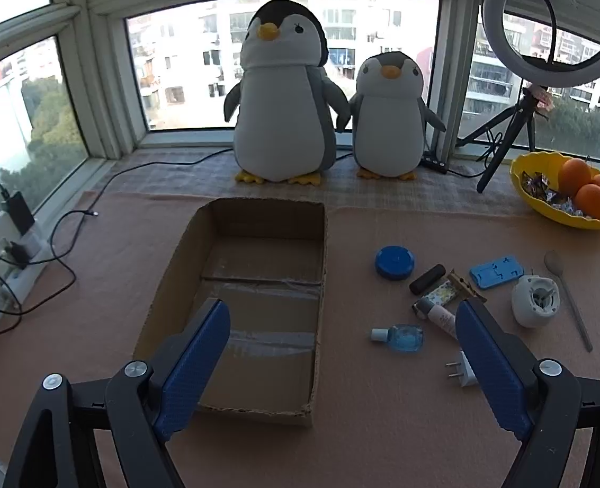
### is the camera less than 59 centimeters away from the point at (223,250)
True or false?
True.

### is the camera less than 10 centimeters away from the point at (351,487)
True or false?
False.

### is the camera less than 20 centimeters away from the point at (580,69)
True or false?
False.

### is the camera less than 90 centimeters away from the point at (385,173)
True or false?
True.

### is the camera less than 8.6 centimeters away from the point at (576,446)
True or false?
False.

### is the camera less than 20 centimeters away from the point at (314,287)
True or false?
False.

